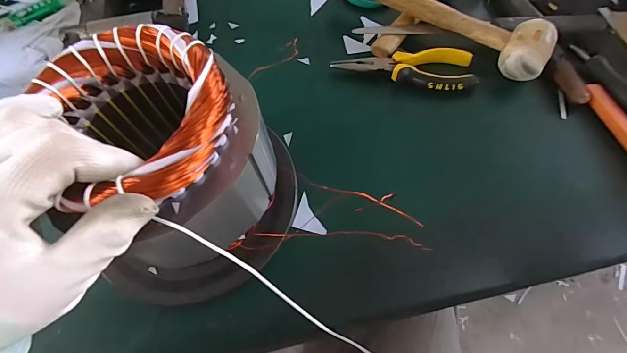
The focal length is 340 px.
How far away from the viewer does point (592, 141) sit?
0.341 m

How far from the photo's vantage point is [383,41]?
39.2cm

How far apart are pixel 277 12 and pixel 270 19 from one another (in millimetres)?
15

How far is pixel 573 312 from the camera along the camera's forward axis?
3.338 ft

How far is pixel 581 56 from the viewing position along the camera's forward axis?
38.2cm

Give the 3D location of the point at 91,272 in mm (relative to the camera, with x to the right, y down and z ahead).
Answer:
(-113, 48, 171)

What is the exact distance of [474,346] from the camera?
99.7cm

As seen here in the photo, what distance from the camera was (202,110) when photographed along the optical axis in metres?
0.193

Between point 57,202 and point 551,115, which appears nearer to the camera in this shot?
point 57,202

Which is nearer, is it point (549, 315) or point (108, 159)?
point (108, 159)

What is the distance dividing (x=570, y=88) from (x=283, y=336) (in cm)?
37.8

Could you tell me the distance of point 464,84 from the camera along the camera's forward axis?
0.366 m

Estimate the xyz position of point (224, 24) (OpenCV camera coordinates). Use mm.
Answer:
(-118, -202, 450)

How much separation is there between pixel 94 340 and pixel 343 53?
0.383 metres

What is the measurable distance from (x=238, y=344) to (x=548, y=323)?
1.054 metres

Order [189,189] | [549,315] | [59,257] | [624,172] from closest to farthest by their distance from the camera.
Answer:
[59,257], [189,189], [624,172], [549,315]

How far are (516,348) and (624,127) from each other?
0.876 m

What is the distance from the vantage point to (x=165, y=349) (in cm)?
28.1

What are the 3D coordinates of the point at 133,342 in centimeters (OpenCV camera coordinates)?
(-15.1, 13.9, 28.3)

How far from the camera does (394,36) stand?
0.393 m

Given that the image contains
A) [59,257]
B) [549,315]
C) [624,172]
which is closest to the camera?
[59,257]

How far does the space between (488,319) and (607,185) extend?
2.745 feet

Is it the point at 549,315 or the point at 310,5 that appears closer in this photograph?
the point at 310,5
